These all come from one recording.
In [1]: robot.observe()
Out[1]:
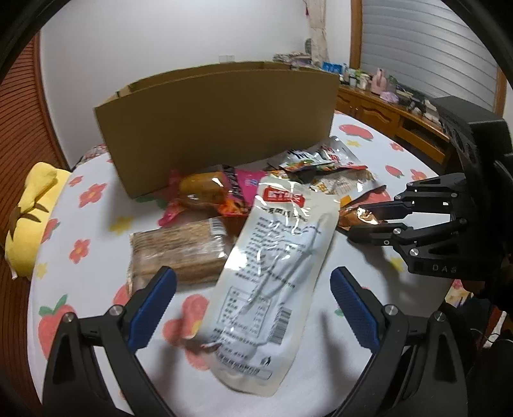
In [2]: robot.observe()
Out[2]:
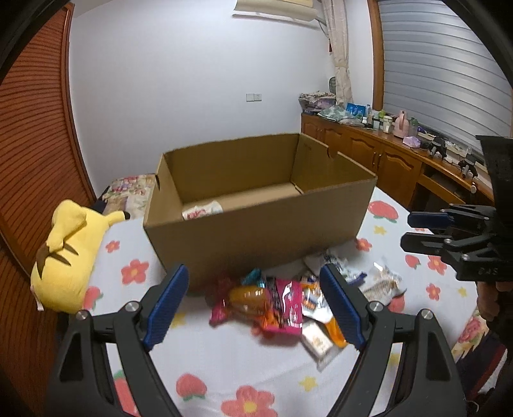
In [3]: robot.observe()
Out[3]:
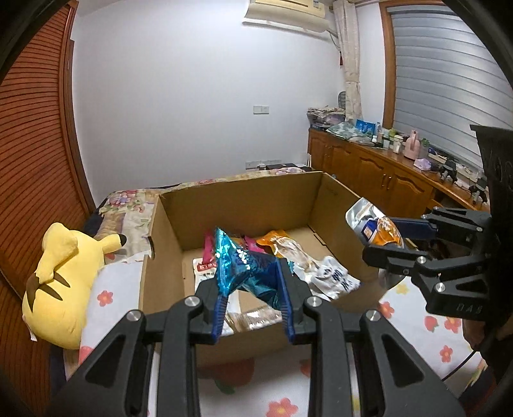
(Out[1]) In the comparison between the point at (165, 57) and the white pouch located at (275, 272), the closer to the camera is the white pouch located at (275, 272).
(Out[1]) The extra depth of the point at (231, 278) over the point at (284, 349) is 1.0 inches.
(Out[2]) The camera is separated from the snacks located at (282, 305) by 8.5 inches.
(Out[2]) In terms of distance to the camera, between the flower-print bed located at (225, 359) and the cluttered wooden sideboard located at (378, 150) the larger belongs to the cluttered wooden sideboard.
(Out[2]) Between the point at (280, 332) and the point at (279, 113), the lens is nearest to the point at (280, 332).
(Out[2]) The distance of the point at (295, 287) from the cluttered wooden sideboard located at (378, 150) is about 57.7 inches.
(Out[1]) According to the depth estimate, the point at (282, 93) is 7.9 inches from the camera.
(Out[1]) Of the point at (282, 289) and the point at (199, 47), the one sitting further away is the point at (199, 47).
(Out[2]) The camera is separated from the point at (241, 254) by 9.2 inches.
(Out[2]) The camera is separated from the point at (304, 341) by 7.2 inches.
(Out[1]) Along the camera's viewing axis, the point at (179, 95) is 6.1 inches out.
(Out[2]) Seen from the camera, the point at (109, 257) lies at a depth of 11.3 inches.
